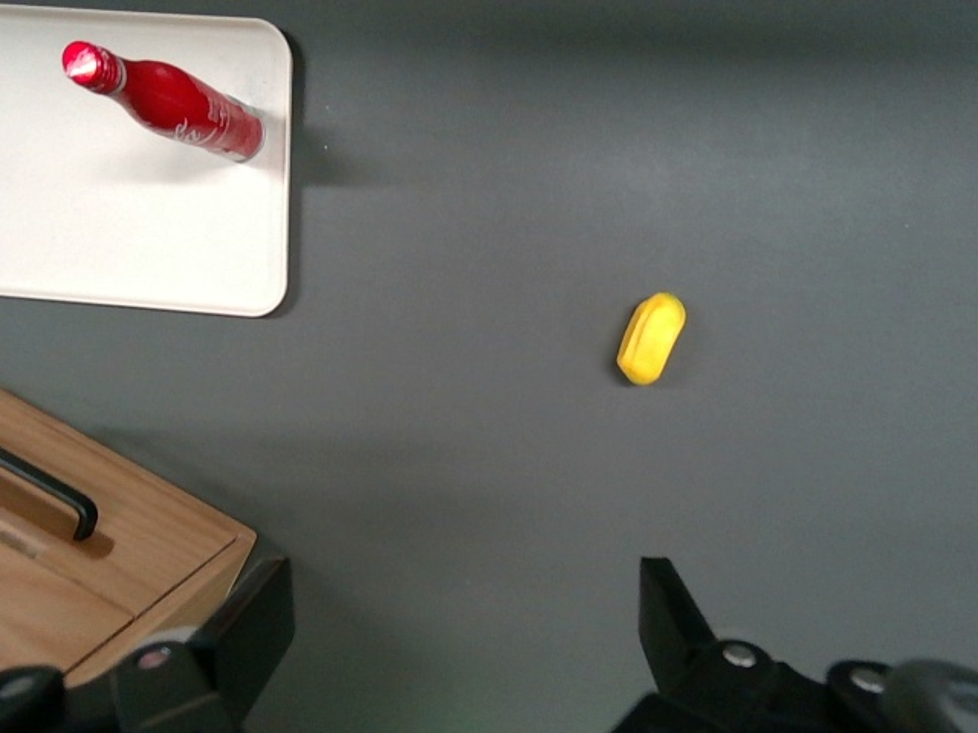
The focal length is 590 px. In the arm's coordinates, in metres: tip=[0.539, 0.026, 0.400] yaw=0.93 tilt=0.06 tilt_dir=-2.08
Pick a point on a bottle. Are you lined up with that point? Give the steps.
Bottle: pixel (171, 103)
Where the gripper would land: (515, 364)
Offset right in the picture: about -0.241 m
Offset up in the picture: about 0.211 m
Picture right, in the arm's axes = (cos(yaw), sin(yaw)) = (cos(0.93), sin(0.93)) = (0.598, 0.802)
Picture up, in the arm's axes = (-sin(yaw), cos(yaw)) = (-0.802, 0.598)
Move = offset right * picture right + offset up * picture up = -0.241 * (0.598, 0.802) + 0.211 * (-0.802, 0.598) = (-0.313, -0.067) m
Target = tip + move = (0.539, 0.026) + (-0.313, -0.067) = (0.226, -0.041) m
Length of the move = sqrt((-0.313)^2 + (-0.067)^2) = 0.320 m
Lined up (within 0.02 m)? 0.320 >= 0.02, so no
